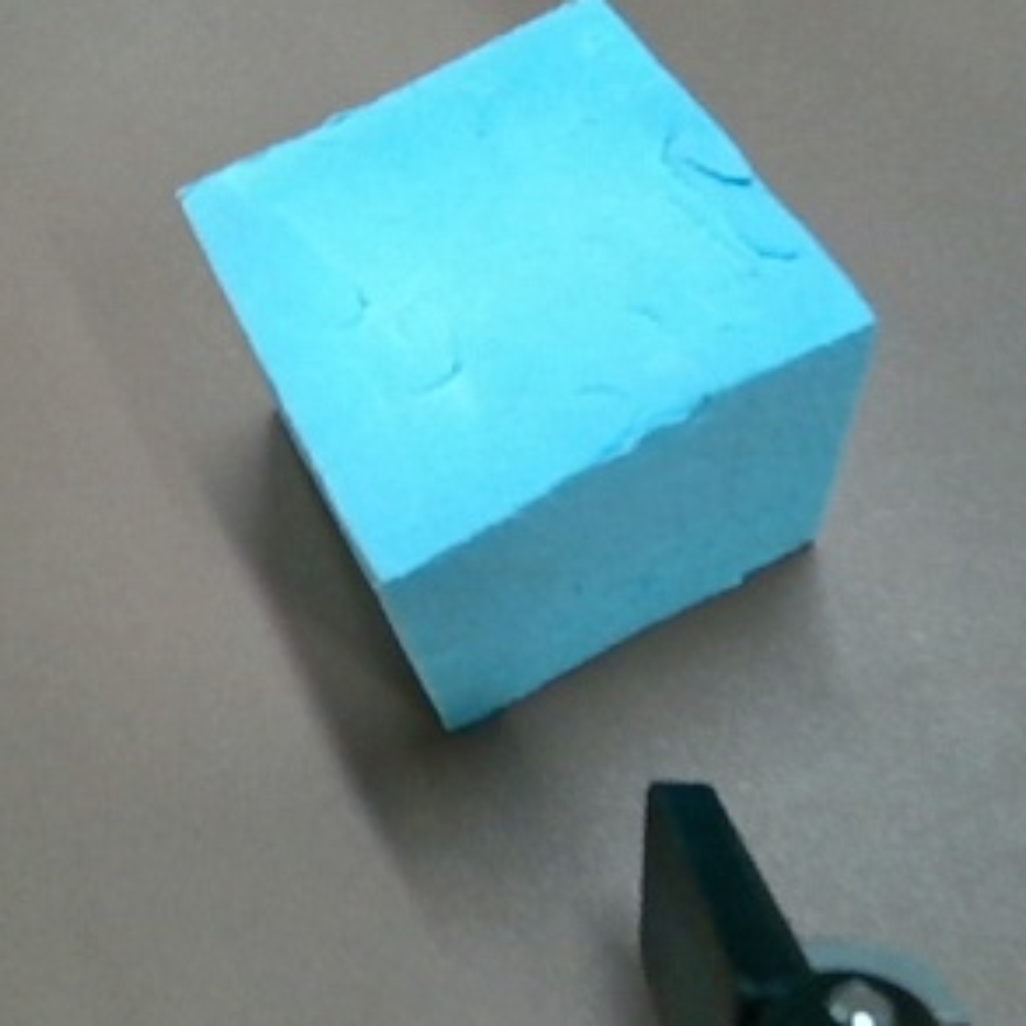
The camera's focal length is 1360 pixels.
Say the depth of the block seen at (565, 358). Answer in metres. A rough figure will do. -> 0.15 m
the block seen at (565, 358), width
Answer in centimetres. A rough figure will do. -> 6 cm
